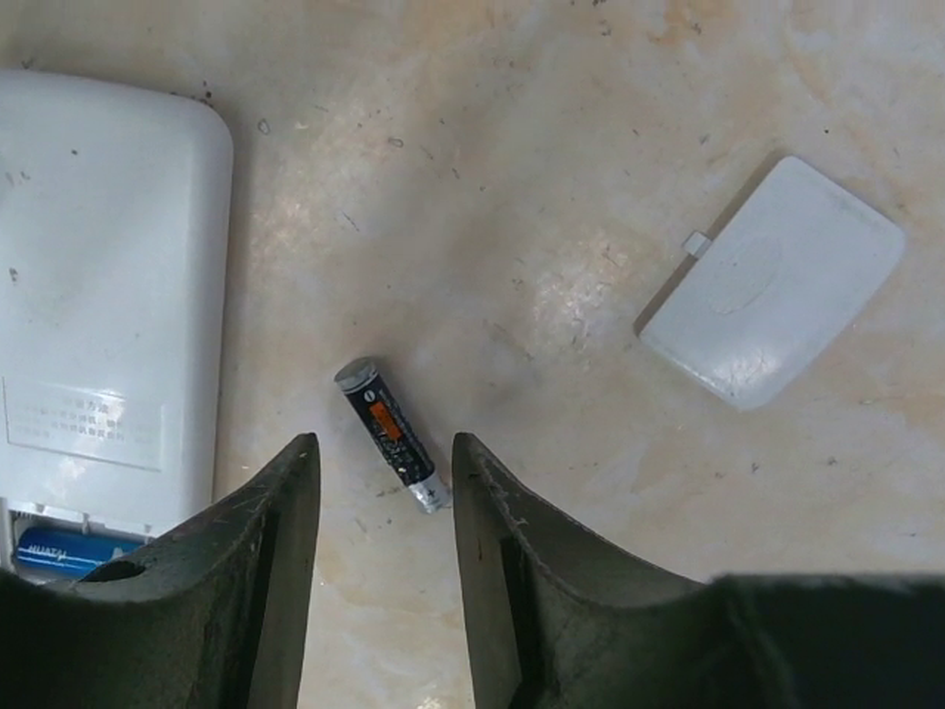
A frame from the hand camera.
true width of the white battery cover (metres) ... 0.05
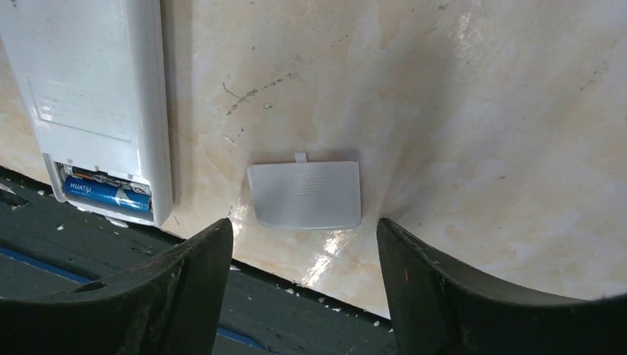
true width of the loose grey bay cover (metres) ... 0.05
